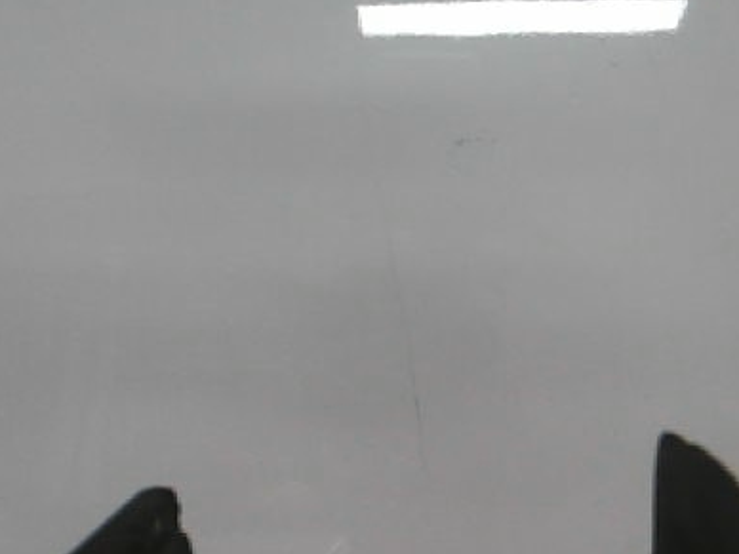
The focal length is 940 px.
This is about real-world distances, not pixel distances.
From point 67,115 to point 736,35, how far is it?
222 mm

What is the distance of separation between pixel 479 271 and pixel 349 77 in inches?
3.11

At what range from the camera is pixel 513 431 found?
0.337 metres

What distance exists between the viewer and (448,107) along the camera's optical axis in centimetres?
31.2

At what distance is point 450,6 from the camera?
30.5 cm

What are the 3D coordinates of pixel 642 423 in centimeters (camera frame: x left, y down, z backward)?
(-9.8, 5.3, -33.3)

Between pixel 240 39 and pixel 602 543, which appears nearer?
pixel 240 39

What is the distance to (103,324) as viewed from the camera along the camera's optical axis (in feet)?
1.111

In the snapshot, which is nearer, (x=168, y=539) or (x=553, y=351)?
(x=168, y=539)

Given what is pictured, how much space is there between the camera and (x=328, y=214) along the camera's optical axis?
323mm

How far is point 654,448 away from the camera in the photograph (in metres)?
0.335

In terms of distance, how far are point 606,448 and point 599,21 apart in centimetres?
14.9

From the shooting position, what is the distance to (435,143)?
0.315m

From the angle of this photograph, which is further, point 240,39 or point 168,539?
point 240,39

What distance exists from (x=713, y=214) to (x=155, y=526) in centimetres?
25.9

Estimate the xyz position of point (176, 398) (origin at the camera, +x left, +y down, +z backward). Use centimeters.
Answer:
(7.0, 4.4, -34.3)

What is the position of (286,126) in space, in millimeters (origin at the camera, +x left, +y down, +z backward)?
(28, -50, -317)

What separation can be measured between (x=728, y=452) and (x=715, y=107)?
12.3 cm

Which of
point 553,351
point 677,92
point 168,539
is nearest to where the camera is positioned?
point 168,539

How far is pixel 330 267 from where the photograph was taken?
327 mm

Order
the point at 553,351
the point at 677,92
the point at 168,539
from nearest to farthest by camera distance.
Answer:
the point at 168,539
the point at 677,92
the point at 553,351

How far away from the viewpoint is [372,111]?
31.4cm

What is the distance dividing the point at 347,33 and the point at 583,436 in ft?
0.537
